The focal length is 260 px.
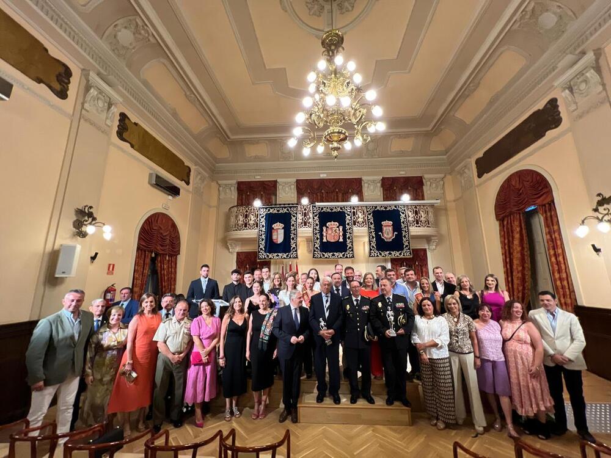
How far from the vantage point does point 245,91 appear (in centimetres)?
623

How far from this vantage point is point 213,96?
20.4ft

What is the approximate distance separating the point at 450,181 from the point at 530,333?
21.4ft

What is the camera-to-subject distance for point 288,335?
2.96 metres

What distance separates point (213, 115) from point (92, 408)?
6425 mm

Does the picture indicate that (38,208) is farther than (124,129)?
No

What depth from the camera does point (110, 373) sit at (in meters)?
2.70

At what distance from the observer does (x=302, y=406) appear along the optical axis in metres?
2.94

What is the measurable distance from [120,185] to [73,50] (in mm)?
2077

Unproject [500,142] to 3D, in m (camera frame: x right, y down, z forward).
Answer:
(4.53, -2.01, 5.92)

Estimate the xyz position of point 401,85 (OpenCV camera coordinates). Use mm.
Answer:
(2269, -3414, 6059)

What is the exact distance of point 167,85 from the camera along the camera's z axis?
5.53 meters

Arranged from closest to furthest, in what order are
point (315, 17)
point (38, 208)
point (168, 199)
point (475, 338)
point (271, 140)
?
point (475, 338)
point (38, 208)
point (315, 17)
point (168, 199)
point (271, 140)

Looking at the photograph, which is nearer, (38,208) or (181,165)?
(38,208)

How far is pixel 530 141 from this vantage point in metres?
5.09

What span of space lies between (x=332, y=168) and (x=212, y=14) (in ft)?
16.6

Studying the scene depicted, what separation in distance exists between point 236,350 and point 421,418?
90.6 inches

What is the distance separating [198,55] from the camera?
5.04m

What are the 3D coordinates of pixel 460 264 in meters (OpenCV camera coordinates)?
(4.57, 1.05, 7.50)

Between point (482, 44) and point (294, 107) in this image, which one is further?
point (294, 107)

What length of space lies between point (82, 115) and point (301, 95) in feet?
14.6

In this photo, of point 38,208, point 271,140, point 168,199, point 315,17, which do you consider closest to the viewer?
point 38,208

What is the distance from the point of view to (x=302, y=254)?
8211 millimetres
